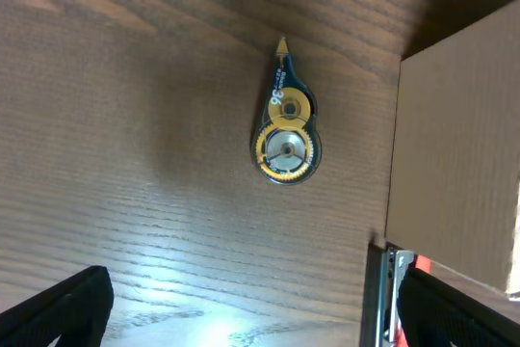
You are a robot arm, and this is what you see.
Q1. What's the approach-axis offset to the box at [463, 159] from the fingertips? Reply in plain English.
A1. Approx. 8.4 cm.

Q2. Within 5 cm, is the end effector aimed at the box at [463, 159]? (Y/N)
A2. N

